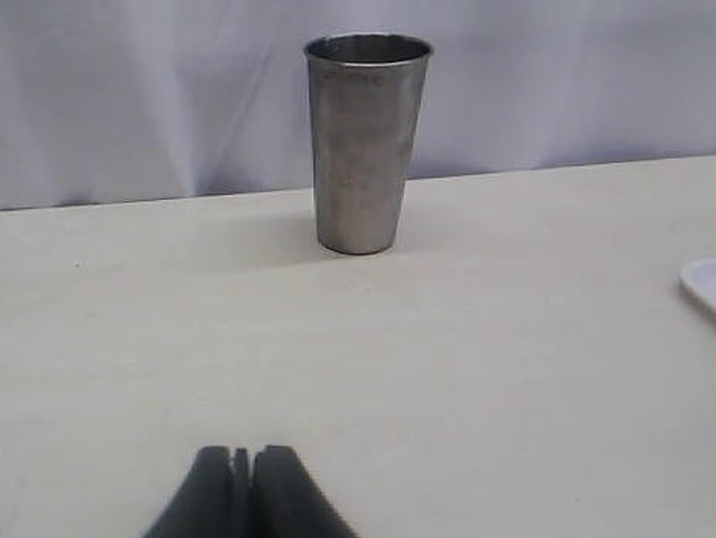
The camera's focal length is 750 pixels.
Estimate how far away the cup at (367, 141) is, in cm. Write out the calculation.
Real size ~ 15.9 cm
Endpoints: (367, 33), (367, 254)
Size in the image = 254 - 33 = 221 px
Depth = focal length * real size / size in the image = 750 * 15.9 / 221 = 54.0 cm
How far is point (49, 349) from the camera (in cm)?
47.9
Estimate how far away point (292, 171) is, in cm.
68.2
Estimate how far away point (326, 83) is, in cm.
50.1
